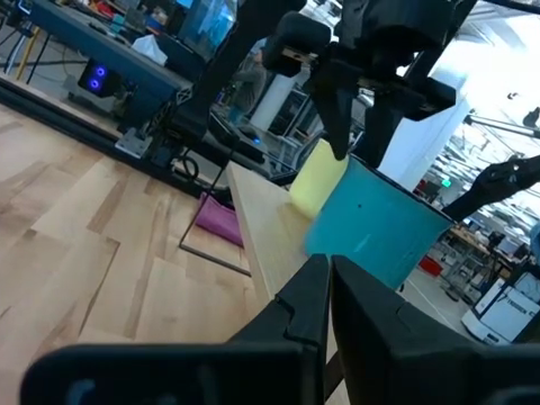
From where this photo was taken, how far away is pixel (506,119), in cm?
Its depth is about 399.5 centimetres.
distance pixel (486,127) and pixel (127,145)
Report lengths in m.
I get 4.451 metres.
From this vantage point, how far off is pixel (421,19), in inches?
About 10.8 inches from the camera.
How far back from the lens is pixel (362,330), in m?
0.069 metres from the camera.
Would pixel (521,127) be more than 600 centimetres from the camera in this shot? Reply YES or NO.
NO
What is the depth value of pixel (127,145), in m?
Approximately 0.736 metres.
